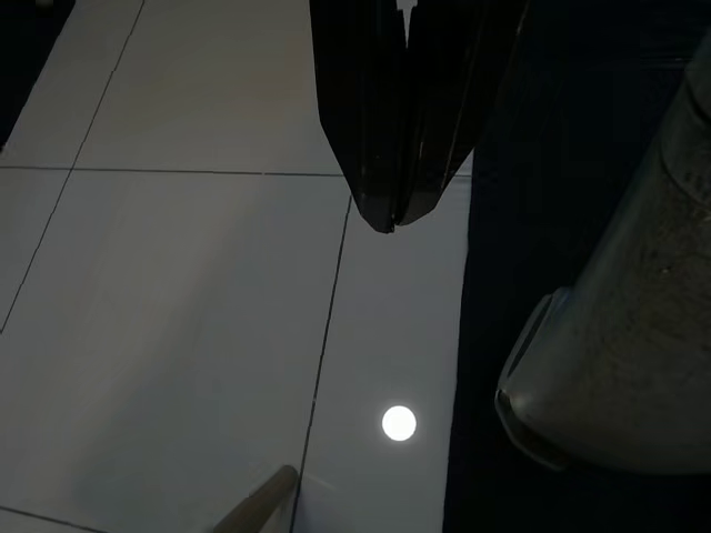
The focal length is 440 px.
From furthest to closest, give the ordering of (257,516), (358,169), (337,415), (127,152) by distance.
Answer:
(127,152) > (337,415) > (257,516) > (358,169)

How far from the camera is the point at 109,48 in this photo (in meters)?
0.917

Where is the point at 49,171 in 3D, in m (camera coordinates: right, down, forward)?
(-0.592, -0.198, 0.843)

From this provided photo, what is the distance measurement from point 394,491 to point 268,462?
0.170 metres

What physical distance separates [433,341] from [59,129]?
84.1 cm

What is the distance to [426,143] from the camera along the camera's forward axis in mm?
75

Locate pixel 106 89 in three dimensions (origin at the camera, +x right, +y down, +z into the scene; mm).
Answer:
(-504, -373, 881)

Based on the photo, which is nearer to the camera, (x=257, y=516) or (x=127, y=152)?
(x=257, y=516)

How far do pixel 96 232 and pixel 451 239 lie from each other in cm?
63.4

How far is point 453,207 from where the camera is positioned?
644 mm

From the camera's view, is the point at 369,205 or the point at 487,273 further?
the point at 487,273

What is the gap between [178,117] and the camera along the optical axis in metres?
0.821

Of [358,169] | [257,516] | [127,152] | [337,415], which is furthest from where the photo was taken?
[127,152]

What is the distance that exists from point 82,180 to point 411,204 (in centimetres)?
91.9

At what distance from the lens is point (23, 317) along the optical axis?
788 millimetres

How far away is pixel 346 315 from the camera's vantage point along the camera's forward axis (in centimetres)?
63.0

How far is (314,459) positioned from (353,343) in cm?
15.9

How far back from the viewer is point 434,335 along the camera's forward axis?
1.907 feet

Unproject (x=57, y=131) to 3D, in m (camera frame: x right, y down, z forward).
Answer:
(-0.595, -0.284, 0.869)

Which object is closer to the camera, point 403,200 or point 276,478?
point 403,200

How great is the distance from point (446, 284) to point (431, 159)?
534mm

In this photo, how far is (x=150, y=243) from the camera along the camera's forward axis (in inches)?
30.51

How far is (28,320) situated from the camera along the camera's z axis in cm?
78.6
